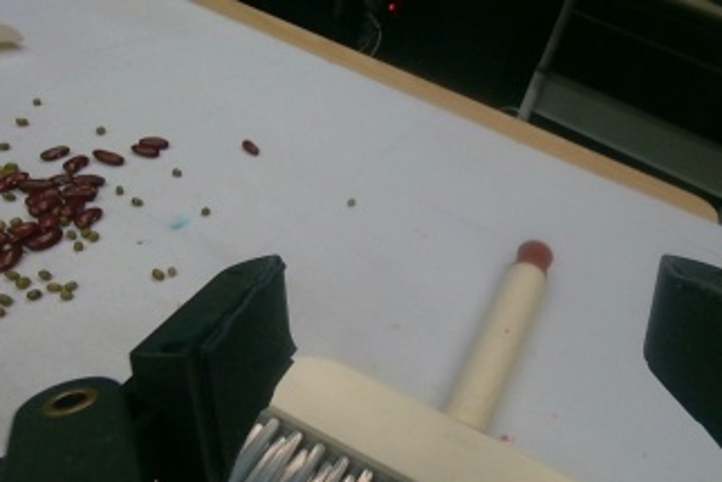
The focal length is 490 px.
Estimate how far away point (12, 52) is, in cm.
34.5
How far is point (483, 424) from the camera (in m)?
0.209
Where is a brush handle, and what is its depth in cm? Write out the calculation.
Location: (487, 364)
Edge pixels: (483, 325), (520, 341)
Apparent size = sqrt((520 - 483)^2 + (341 - 325)^2) = 40 px
Real size ≈ 2.0 cm
Distance = focal length * real size / apparent size = 490 * 2.0 / 40 = 24.5 cm
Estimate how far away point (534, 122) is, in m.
1.714
